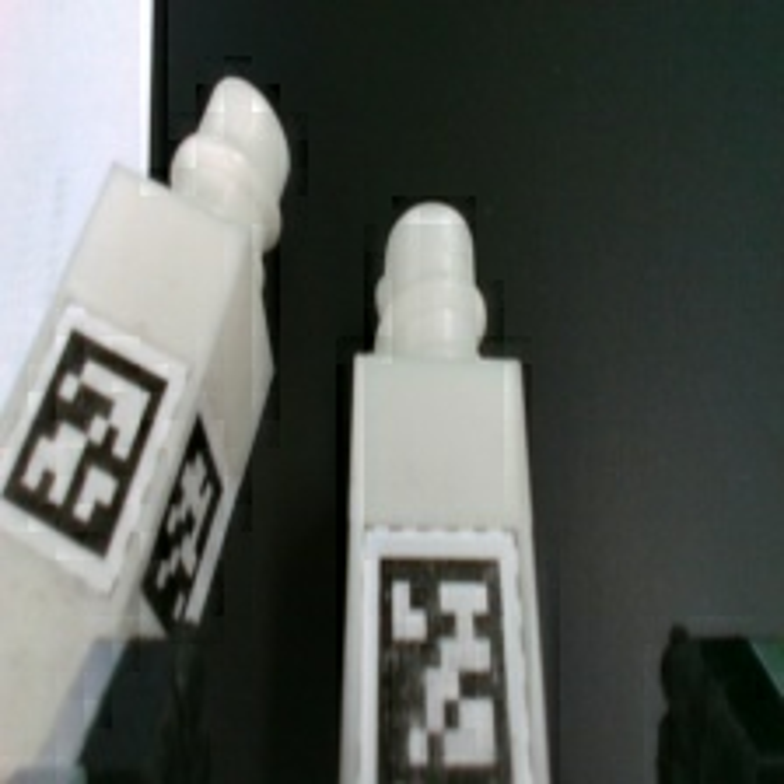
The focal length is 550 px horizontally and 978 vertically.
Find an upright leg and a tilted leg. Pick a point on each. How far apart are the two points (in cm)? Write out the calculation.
Upright leg: pixel (439, 526), depth ≈ 9.2 cm
Tilted leg: pixel (141, 386), depth ≈ 9.6 cm
Offset in the image plane ≈ 5.3 cm
Depth offset = 9.6 - 9.2 = 0.4 cm
Distance = √(offset in the image plane² + depth offset²) = √(5.3² + 0.4²) = 5.3 cm
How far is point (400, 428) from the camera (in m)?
0.096
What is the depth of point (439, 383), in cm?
9.9
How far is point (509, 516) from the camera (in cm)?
9.3
